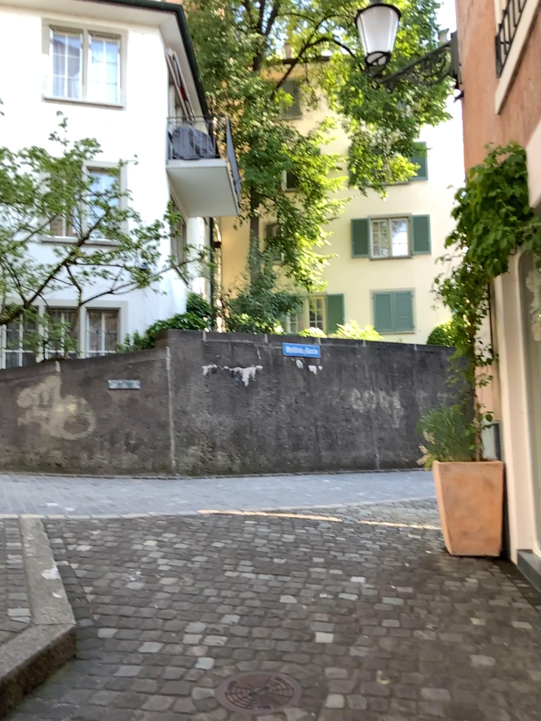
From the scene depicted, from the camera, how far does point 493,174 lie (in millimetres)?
3236

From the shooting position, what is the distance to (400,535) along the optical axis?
14.4ft

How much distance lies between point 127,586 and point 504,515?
97.7 inches

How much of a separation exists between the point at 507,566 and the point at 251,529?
172 centimetres

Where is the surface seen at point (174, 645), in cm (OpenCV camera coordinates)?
(-40, 119, 248)

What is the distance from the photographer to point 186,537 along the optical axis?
4.02m

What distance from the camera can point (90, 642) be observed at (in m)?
2.52

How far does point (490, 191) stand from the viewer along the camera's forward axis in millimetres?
3248

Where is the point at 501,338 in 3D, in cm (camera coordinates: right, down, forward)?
(151, -13, 393)

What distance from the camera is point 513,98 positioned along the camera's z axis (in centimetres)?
325

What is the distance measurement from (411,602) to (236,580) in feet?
3.02

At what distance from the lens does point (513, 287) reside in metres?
3.75

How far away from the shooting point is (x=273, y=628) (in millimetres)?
2633

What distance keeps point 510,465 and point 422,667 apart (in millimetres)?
1917

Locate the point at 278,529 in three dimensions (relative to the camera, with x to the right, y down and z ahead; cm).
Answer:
(5, 124, 436)

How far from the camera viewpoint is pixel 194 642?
8.22ft

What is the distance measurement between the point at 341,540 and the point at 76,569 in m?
1.74
